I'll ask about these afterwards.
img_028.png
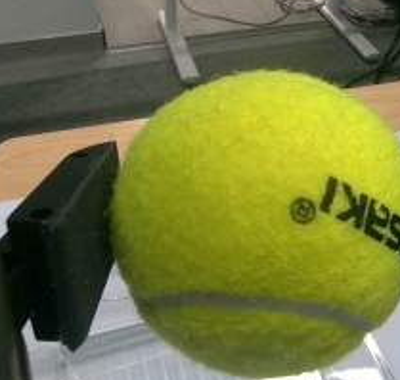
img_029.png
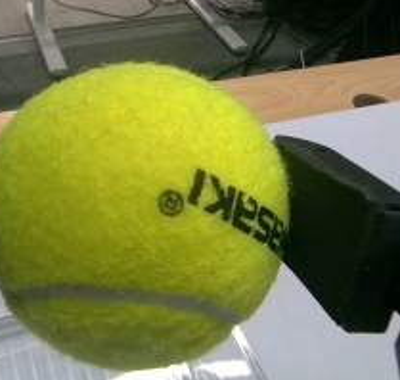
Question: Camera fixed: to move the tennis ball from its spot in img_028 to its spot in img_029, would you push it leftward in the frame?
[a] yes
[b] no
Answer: a

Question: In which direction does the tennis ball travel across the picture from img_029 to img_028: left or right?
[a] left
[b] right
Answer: b

